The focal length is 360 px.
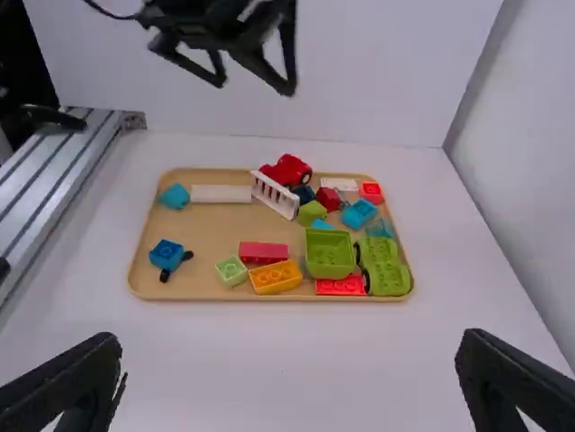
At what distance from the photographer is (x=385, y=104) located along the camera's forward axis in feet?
2.307

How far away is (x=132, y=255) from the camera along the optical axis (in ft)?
1.551

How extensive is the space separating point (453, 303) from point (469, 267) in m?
0.081

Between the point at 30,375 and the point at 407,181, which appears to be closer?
the point at 30,375

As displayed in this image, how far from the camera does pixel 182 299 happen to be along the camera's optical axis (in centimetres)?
44.1

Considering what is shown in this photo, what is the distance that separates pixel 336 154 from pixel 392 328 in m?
0.385

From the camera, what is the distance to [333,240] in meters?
0.493

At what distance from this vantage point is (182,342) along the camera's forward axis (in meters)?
0.405

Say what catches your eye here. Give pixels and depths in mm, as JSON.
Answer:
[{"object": "green box-shaped block", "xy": [329, 252], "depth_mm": 487}, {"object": "tray", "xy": [206, 297], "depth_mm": 441}]

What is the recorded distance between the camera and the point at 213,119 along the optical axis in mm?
718

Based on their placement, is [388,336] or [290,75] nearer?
[290,75]

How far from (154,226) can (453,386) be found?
443mm

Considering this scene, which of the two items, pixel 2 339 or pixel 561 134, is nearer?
pixel 2 339

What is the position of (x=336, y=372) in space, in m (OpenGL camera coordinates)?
(0.054, -0.175, -0.393)

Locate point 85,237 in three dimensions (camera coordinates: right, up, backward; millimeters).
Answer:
(-289, -31, -506)

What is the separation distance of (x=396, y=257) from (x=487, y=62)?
449 millimetres

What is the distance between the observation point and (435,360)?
16.28 inches

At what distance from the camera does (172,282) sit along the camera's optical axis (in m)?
0.460
